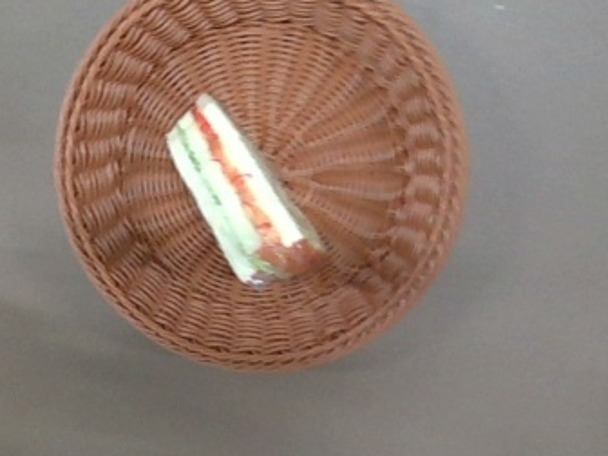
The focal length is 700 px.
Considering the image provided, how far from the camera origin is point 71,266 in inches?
22.55

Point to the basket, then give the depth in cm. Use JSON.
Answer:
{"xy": [140, 295], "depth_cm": 53.6}

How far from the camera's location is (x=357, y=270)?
0.558 metres

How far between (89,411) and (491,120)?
0.412 metres

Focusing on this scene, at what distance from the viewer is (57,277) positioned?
574 mm

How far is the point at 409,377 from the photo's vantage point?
0.591 m

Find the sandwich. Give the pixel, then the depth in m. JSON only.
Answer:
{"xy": [241, 189], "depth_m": 0.468}

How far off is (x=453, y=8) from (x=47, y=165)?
0.332m

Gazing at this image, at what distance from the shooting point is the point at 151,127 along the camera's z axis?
0.540 meters

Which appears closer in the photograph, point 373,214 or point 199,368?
point 373,214

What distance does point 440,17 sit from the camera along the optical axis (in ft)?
1.771

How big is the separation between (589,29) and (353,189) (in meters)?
0.206

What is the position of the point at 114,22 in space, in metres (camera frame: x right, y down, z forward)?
(-0.129, -0.139, 0.488)

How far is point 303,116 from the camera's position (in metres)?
0.536

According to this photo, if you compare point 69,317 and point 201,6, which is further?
point 69,317

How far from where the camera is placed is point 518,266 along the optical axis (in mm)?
575

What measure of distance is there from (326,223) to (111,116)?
0.181 metres

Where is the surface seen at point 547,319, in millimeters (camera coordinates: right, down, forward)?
(200, 76, 583)
